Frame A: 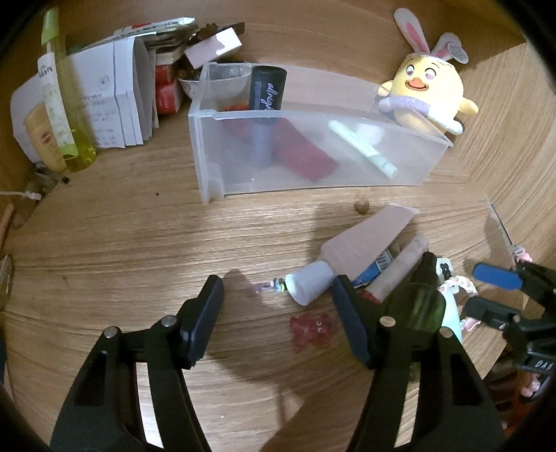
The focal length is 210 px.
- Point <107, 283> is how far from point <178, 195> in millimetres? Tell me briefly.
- Approximately 94 millimetres.
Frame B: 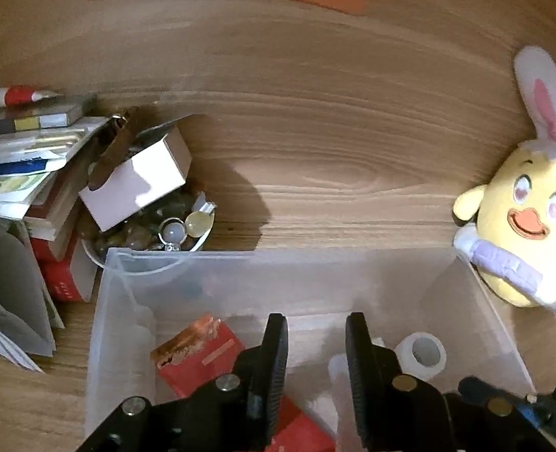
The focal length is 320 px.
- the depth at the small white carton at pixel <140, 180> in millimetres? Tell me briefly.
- Close to 189 millimetres.
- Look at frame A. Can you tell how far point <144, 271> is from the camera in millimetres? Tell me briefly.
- About 124 millimetres.
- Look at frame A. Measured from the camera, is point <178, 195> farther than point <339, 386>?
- yes
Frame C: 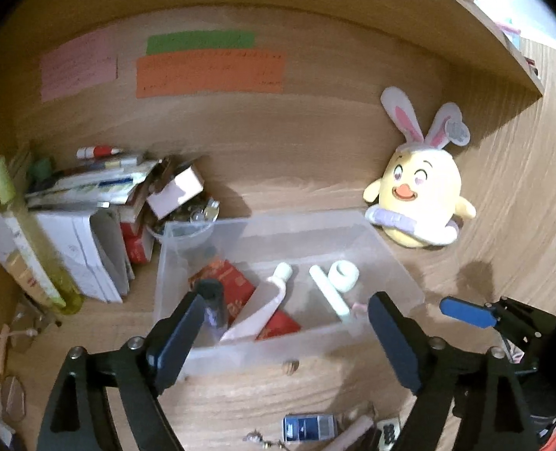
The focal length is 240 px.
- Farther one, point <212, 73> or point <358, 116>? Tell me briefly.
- Point <358, 116>, by depth.
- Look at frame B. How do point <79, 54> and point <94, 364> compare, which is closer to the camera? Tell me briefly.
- Should be point <94, 364>.
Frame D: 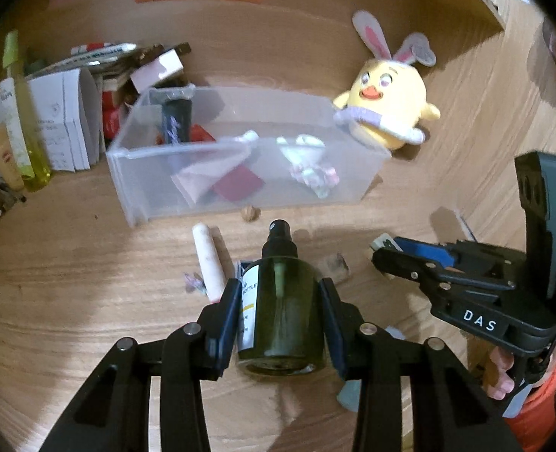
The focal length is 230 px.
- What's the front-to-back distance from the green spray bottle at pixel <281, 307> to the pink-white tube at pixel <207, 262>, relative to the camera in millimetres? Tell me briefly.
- Depth difference is 69 millimetres.
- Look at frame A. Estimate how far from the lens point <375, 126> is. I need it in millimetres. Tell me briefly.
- Roughly 138 millimetres.
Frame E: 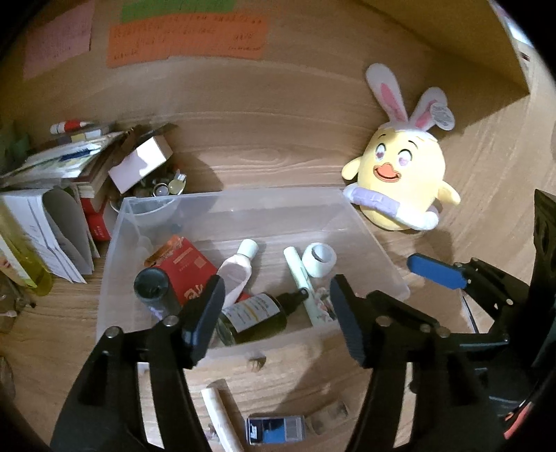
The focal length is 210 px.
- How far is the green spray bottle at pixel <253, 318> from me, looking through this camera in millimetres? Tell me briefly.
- The camera is 156 millimetres from the green spray bottle at pixel <253, 318>.
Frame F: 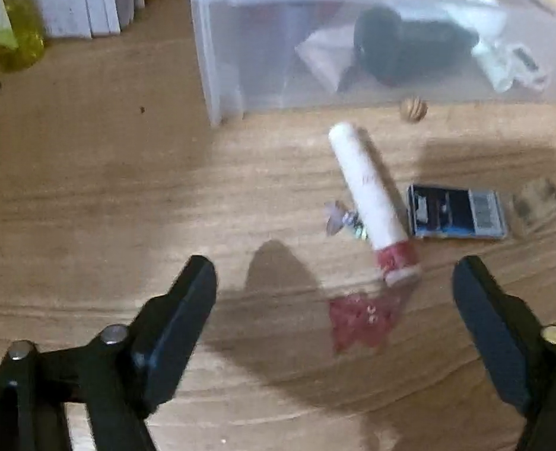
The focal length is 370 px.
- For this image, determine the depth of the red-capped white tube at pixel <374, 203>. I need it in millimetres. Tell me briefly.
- Roughly 149 millimetres from the viewpoint.
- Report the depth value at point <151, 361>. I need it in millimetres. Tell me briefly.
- 73 millimetres.
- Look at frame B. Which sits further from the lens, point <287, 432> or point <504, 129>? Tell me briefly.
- It would be point <504, 129>.
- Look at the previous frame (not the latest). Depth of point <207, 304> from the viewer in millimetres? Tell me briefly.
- Around 88 millimetres.
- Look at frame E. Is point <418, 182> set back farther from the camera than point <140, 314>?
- yes
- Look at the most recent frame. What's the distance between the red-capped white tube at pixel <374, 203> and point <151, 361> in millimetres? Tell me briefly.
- roughly 110 millimetres
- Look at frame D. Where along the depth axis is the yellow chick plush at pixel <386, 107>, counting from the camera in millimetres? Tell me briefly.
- 311 millimetres or so.
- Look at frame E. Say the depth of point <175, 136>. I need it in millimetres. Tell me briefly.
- 259 millimetres or so.
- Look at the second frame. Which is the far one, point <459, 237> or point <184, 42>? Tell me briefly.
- Point <459, 237> is more distant.
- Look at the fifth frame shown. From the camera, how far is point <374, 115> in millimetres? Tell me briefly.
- Its depth is about 322 millimetres.
